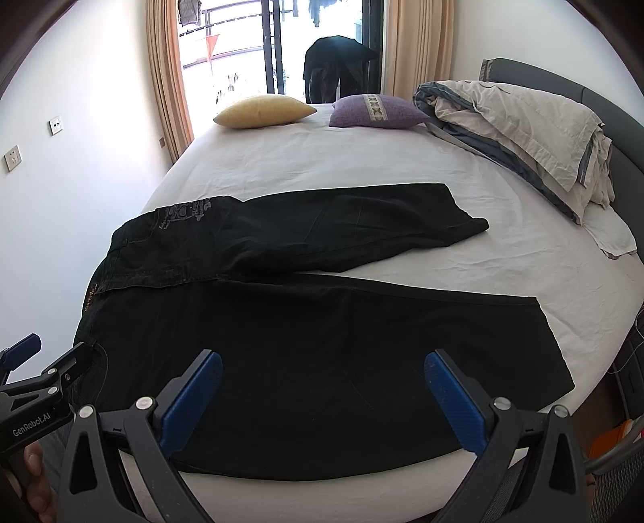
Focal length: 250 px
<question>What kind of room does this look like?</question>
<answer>A bedroom</answer>
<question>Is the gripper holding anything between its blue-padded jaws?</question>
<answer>No, the jaws are open and not gripping anything.</answer>
<question>Estimate the distance that separates the black denim pants @ (322, 346) and the point at (155, 267).</question>
<answer>24.8cm.</answer>
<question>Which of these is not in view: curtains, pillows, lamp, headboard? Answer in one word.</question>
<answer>Lamp</answer>
